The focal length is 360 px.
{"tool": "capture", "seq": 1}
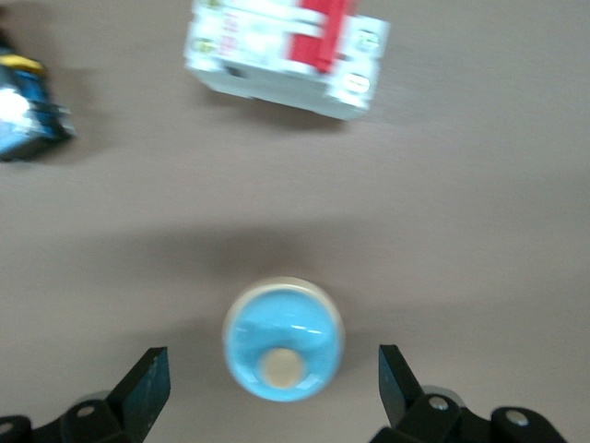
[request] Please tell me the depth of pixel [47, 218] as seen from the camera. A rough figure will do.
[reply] 19 centimeters
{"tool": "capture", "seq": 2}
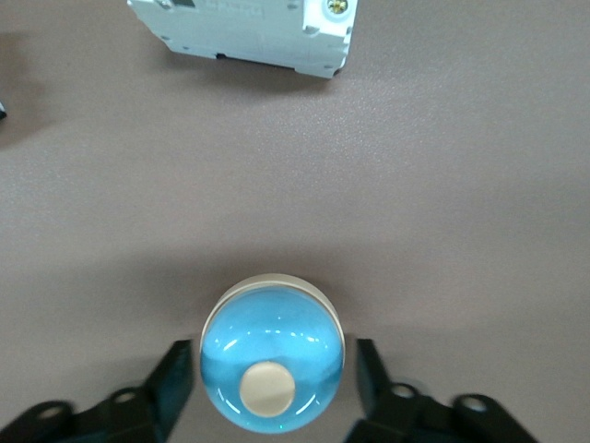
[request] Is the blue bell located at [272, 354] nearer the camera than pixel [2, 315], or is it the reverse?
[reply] The blue bell located at [272, 354]
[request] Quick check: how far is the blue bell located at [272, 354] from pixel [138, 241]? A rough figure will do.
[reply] 8 centimeters
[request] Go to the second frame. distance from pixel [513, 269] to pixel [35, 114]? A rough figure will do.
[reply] 23 centimeters
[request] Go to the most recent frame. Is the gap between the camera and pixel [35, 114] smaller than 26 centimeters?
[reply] Yes
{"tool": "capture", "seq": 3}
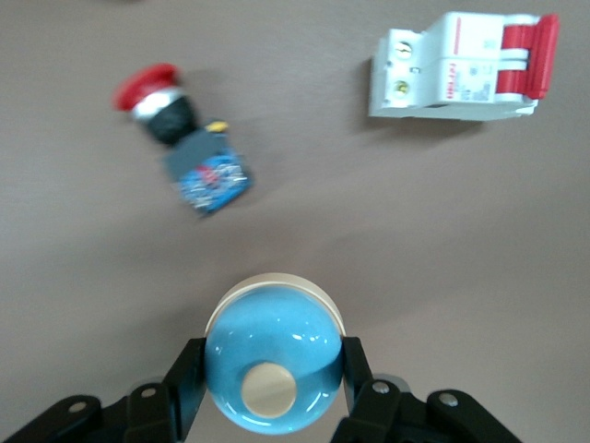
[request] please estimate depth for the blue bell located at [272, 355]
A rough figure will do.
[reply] 13 centimeters
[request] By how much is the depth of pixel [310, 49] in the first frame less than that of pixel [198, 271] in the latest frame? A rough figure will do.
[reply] 10 centimeters
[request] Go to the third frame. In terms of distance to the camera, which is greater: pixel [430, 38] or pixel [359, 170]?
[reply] Pixel [359, 170]
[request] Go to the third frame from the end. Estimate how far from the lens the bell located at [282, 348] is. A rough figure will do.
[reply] 17 centimeters
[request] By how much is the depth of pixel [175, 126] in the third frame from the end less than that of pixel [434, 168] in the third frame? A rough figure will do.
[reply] 3 centimeters
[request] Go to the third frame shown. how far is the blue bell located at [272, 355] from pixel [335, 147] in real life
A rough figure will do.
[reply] 13 centimeters
